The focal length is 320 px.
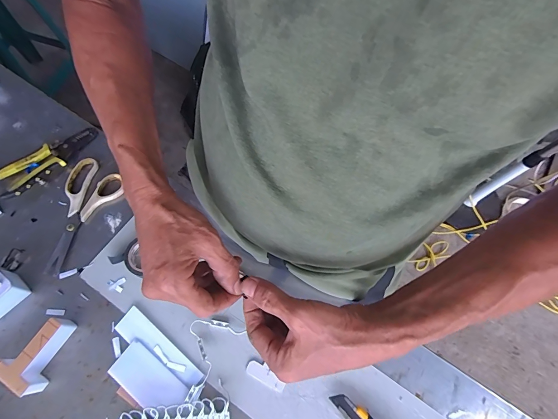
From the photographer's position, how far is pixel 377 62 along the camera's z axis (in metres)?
0.186

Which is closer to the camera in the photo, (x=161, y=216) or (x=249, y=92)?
(x=249, y=92)

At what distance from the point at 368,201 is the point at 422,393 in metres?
0.310

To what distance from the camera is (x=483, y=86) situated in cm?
18.2

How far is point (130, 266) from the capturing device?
0.439 metres

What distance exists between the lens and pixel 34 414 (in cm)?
37.6

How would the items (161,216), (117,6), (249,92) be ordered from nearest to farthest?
(249,92)
(161,216)
(117,6)

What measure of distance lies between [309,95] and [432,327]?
0.664 feet

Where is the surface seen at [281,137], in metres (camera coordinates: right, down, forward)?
(0.002, -0.056, 0.249)

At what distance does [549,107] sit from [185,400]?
0.437 metres

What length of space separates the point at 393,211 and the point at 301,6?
16.4cm

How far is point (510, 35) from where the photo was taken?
0.520 feet

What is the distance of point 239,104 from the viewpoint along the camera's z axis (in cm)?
26.7

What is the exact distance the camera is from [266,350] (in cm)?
29.0

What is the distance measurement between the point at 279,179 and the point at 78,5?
0.841ft

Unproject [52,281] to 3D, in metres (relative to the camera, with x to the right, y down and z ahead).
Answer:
(-0.325, 0.103, 0.435)

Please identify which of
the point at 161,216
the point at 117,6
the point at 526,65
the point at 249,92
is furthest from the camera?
the point at 117,6

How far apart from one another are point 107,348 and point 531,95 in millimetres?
499

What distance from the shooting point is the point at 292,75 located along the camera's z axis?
0.230 metres

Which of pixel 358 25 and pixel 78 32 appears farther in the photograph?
pixel 78 32

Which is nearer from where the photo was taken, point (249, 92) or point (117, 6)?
point (249, 92)

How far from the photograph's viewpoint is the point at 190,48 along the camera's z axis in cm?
122.0

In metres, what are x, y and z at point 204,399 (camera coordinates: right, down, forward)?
(-0.091, 0.231, 0.386)
